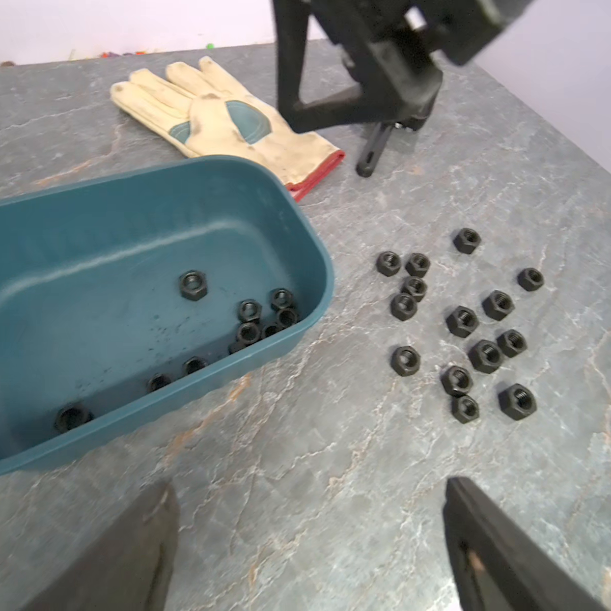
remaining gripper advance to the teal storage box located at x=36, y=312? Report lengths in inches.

6.4 inches

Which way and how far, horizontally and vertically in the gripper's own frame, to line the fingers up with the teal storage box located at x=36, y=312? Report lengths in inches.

left: 7.9 inches and down: 1.4 inches

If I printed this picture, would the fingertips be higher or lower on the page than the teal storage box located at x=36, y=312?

lower

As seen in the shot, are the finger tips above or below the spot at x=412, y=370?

below

